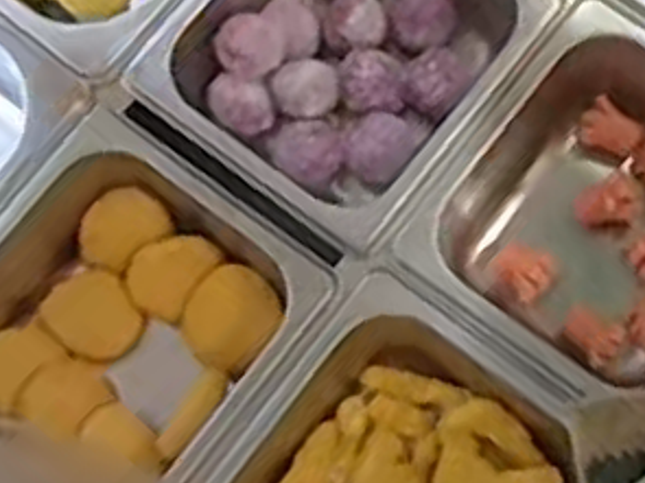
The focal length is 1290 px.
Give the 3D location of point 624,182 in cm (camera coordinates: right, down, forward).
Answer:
(15.4, -3.0, 64.7)

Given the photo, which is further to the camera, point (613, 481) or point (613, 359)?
point (613, 359)

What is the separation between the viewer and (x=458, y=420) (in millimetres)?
618

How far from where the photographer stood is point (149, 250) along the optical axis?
0.662 m

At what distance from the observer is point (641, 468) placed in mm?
567

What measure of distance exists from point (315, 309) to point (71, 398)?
0.461 ft

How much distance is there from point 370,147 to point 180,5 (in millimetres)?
122

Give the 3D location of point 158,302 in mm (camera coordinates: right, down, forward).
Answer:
(-83, 31, 664)

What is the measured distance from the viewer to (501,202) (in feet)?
2.220

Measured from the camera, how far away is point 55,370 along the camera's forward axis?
2.171 ft

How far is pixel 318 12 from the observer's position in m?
0.701

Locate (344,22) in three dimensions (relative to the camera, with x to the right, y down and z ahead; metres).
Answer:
(0.012, -0.115, 0.678)

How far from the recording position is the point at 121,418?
65.9 cm

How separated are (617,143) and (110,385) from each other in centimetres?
28.9

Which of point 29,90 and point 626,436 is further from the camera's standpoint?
point 29,90

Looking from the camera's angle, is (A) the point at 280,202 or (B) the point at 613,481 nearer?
(B) the point at 613,481

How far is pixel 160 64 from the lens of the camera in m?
0.648

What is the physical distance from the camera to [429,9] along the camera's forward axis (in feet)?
2.226

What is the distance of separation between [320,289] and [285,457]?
9.0 cm

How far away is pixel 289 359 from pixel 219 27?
0.179 metres

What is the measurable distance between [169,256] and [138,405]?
0.253ft
